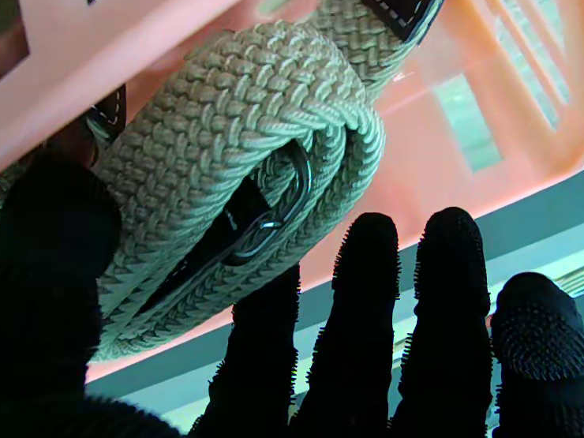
In this image, the depth of the spot at (492, 190) is roughly 15.4cm.
The distance from the camera to the spot at (184, 394) comes out to 44.4cm.
For the spot at (312, 327) versus the spot at (445, 147), closer to the camera is the spot at (445, 147).
Out of the spot at (372, 204) and the spot at (522, 114), closest to the camera is the spot at (522, 114).
The spot at (379, 203) is at a depth of 17.4cm.
distance from the spot at (379, 203) to the spot at (184, 394) is roughly 35.7cm
